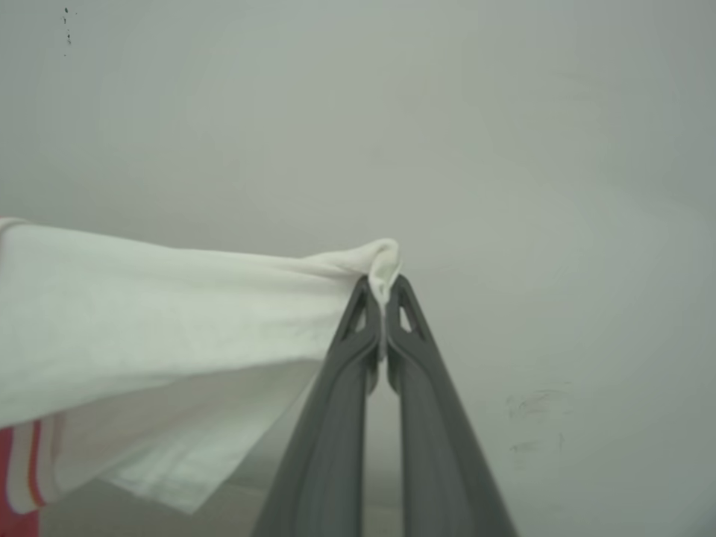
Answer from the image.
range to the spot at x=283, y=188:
436 millimeters
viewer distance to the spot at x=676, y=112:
360 millimeters
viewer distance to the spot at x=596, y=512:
663 millimeters
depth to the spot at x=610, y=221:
420 millimeters
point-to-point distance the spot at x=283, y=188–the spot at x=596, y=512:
826 millimeters
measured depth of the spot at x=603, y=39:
339 millimeters
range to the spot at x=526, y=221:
429 millimeters
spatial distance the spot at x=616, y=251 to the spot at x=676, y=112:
167 millimeters
